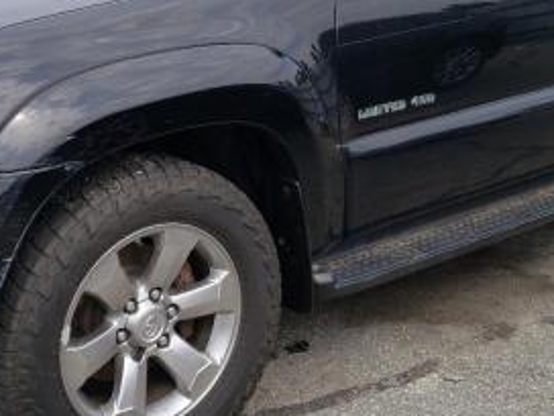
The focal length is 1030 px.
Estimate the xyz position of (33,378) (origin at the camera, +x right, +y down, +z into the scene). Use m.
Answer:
(-0.55, 0.38, 2.33)

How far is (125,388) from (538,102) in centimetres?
168

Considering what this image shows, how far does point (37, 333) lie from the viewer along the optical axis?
230 cm

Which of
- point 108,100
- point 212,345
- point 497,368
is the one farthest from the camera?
point 497,368

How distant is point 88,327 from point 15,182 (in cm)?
50

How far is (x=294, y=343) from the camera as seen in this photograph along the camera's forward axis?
3.39 meters

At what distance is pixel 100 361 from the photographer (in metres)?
2.48

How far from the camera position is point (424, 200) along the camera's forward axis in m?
3.14

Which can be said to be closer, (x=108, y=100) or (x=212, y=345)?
(x=108, y=100)

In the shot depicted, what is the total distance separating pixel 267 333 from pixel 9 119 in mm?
957

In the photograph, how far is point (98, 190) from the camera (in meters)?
2.36

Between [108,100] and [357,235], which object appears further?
[357,235]

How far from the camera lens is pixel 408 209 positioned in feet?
10.2

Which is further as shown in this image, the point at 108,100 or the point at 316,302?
the point at 316,302

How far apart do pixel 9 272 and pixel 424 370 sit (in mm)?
1461

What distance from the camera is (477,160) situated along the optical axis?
10.6 feet

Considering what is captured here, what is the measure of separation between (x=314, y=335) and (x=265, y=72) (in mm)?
1172

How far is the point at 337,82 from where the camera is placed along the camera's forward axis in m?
2.75

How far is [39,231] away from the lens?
2305 mm

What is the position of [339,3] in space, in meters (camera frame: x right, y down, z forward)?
(0.17, -0.55, 2.76)

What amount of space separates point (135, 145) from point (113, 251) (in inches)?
10.3

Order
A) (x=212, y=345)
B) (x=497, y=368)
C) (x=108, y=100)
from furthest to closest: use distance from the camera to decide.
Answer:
(x=497, y=368) → (x=212, y=345) → (x=108, y=100)

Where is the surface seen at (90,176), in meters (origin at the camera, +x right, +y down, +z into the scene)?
(-0.43, -0.07, 2.39)
